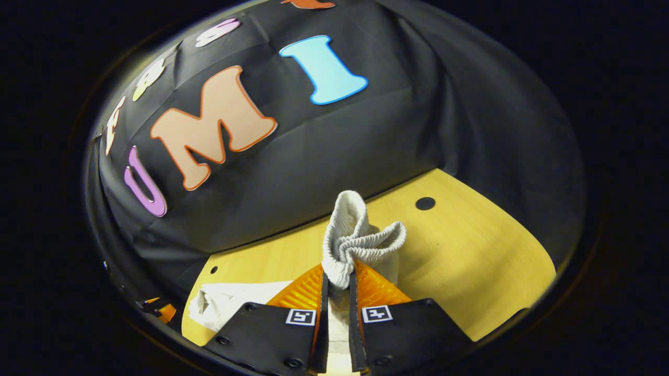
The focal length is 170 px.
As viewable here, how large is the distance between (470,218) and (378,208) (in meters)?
0.23

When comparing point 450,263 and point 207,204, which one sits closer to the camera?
point 450,263

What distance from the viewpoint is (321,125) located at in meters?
0.34

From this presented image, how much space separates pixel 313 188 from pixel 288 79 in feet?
1.00

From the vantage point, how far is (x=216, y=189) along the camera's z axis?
378 millimetres

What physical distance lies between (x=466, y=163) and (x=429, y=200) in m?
0.30

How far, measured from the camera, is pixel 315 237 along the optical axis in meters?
0.40

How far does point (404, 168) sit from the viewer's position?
43.6cm

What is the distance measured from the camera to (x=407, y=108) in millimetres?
345

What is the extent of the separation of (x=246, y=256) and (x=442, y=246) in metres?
0.51

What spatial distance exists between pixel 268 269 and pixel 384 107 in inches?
20.45

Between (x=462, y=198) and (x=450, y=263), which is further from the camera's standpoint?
(x=462, y=198)

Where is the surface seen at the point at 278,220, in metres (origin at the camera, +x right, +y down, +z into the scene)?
(-0.163, 0.092, 0.453)

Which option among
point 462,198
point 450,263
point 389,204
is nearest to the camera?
point 450,263

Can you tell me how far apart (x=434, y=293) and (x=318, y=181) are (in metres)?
0.36

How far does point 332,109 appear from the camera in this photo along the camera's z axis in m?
0.33

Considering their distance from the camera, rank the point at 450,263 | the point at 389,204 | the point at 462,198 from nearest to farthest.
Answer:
the point at 450,263 → the point at 462,198 → the point at 389,204

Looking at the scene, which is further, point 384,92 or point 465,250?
point 384,92

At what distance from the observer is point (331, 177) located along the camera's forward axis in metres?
0.41

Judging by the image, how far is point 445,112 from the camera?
38.1cm

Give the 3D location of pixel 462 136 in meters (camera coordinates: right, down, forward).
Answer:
(0.436, -0.217, 0.418)

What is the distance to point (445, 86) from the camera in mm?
340

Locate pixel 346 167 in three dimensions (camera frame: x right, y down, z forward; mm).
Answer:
(26, -69, 401)
